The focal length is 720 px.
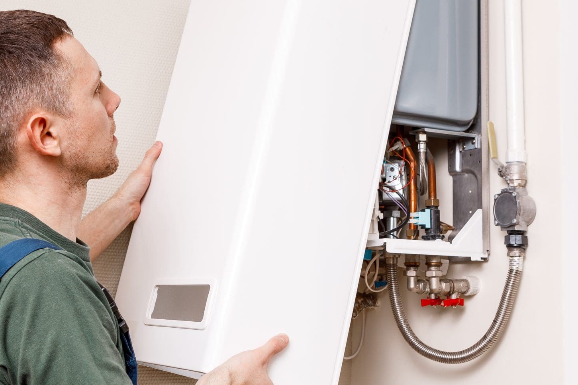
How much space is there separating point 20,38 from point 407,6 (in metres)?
0.70

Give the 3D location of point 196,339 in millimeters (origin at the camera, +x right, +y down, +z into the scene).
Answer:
(-143, 228, 1104)

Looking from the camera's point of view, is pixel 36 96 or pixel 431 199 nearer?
pixel 36 96

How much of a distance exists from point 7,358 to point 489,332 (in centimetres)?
85

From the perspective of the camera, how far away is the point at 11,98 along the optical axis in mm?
1016

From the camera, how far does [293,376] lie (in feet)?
3.74

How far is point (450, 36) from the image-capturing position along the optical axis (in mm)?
1404

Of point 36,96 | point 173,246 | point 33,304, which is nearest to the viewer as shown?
point 33,304

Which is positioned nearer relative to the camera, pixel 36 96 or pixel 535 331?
pixel 36 96

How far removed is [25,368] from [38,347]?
3cm

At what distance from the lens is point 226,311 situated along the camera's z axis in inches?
42.5

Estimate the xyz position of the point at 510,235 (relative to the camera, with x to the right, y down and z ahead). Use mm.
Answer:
(389, 78, 1323)

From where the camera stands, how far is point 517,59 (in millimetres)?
1370

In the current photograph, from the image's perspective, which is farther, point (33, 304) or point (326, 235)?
point (326, 235)

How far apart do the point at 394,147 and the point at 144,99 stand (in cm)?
55

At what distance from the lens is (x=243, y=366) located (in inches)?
41.5

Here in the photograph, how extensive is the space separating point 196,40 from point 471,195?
2.04ft

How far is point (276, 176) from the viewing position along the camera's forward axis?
1143 millimetres

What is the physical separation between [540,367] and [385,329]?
45 cm

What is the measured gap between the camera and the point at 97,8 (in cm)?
152

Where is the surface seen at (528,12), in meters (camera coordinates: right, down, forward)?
(0.44, -0.33, 1.38)

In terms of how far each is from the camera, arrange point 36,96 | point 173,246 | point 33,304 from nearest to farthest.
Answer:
point 33,304 < point 36,96 < point 173,246

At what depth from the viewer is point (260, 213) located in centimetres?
112
